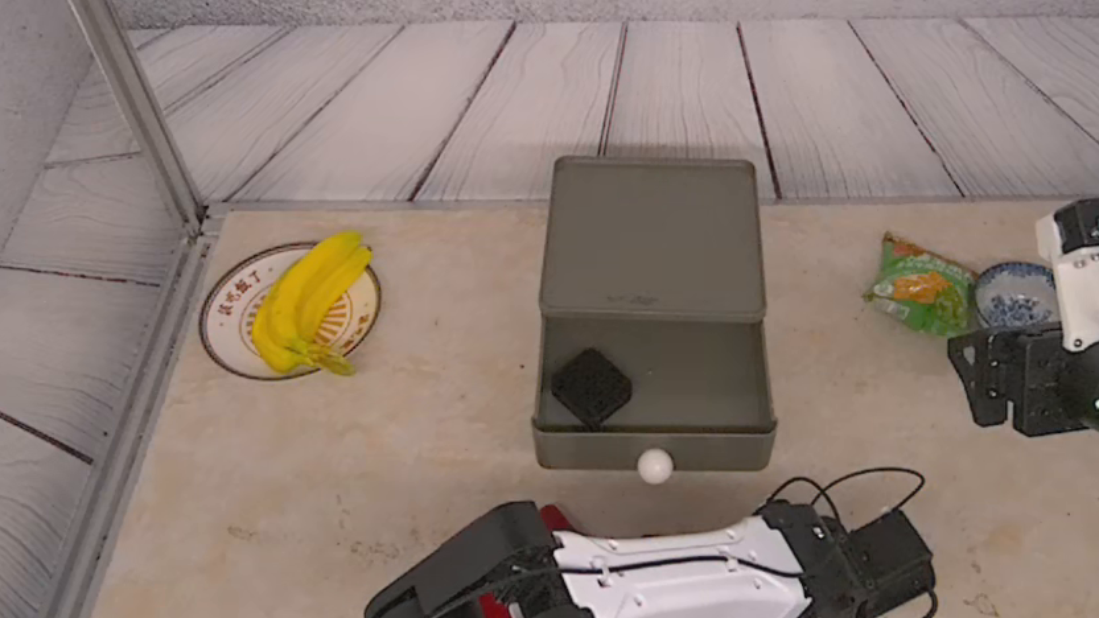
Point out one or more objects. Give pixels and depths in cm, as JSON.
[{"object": "yellow toy banana bunch", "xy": [289, 328], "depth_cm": 105.1}, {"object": "green snack packet", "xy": [933, 292], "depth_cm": 108.9}]
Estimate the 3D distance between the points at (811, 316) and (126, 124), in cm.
80.9
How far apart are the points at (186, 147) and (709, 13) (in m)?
0.643
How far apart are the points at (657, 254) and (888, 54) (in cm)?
41.3
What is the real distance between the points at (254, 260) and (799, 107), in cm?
66.1
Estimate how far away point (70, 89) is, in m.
1.020
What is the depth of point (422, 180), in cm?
124.6
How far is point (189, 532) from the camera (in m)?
0.964
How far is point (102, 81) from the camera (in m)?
1.084
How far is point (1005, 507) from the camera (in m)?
0.976
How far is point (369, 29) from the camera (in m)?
1.087
